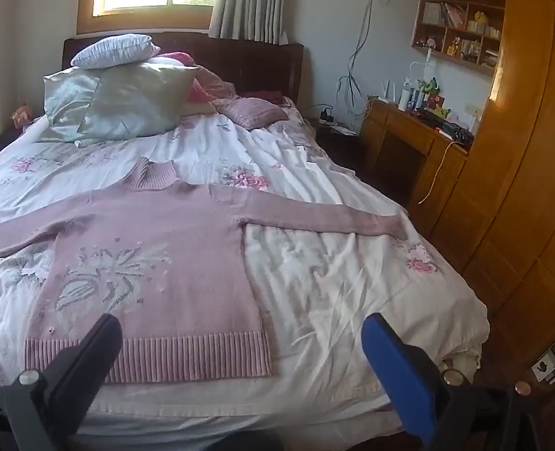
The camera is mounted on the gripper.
Give the pixel coordinates of the bed. -> column 359, row 286
Find the pink knitted sweater and give the pixel. -> column 155, row 252
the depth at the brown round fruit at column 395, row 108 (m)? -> not in this picture
What is the distance between the spot at pixel column 234, row 316 and the spot at pixel column 383, row 186, measured point to point (m)? -> 2.257
